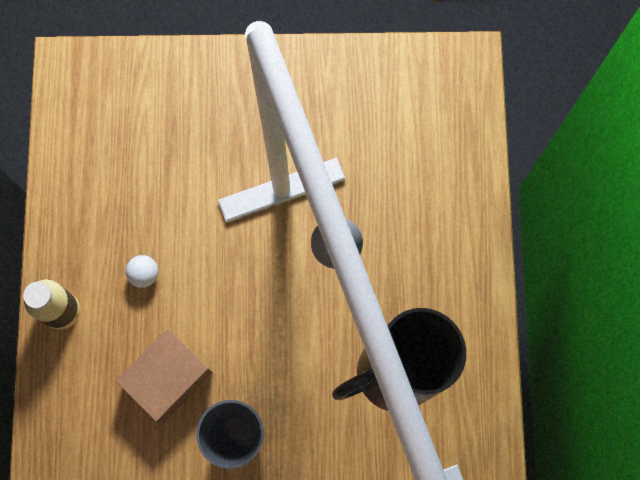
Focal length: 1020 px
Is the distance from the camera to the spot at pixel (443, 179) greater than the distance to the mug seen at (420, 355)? yes
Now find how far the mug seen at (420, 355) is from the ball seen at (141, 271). 0.46 m
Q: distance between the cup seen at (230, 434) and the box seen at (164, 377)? 0.11 m
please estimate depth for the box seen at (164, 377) 1.19 m
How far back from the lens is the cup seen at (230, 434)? 1.22 m
